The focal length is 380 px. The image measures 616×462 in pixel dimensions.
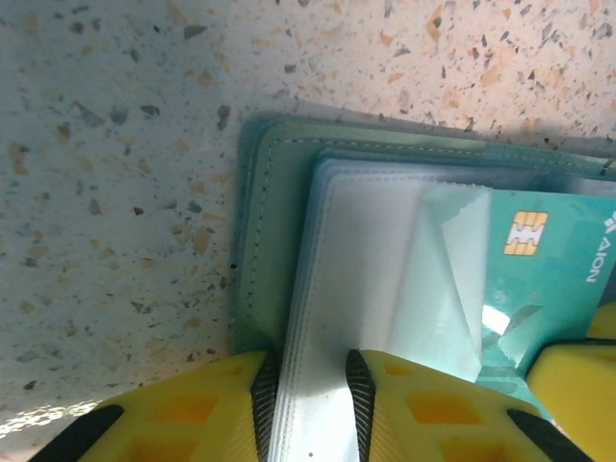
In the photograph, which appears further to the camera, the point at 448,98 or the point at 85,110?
the point at 448,98

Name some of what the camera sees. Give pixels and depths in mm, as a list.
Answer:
- grey-green cover (262, 242): 79 mm

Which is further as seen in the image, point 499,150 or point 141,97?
point 499,150

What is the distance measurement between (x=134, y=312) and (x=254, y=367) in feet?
0.09

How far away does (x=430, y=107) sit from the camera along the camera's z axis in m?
0.08

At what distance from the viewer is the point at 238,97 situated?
0.220ft

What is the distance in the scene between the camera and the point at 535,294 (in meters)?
0.09

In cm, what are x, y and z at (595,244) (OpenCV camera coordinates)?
(6.9, 0.3, 8.9)

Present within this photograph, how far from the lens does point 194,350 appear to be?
0.280 feet

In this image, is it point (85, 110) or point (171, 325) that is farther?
point (171, 325)

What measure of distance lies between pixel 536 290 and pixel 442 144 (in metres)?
0.04

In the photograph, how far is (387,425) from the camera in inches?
2.39

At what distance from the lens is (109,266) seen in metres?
0.07

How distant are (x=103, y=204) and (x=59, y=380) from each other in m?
0.04

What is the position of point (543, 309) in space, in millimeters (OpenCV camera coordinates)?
(61, 21, 96)

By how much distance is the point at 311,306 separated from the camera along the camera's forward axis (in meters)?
0.09

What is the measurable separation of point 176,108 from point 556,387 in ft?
0.37

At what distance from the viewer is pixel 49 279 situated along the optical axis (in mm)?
67
